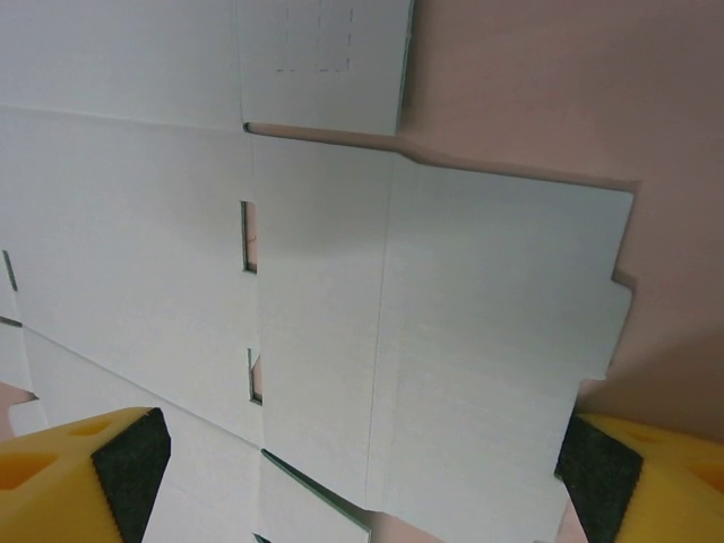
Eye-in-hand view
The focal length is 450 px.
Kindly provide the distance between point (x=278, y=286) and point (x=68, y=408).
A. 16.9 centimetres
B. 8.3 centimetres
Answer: A. 16.9 centimetres
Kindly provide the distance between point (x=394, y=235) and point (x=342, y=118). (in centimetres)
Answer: 2.8 centimetres
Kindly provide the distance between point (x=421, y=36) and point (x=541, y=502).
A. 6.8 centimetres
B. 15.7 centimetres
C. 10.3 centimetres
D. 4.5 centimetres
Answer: C. 10.3 centimetres
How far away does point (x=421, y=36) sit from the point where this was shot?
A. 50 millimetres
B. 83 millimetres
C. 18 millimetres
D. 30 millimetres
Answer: B. 83 millimetres
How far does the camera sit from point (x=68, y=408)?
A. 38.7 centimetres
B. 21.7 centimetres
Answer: B. 21.7 centimetres
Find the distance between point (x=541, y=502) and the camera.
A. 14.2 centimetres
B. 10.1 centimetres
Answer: B. 10.1 centimetres
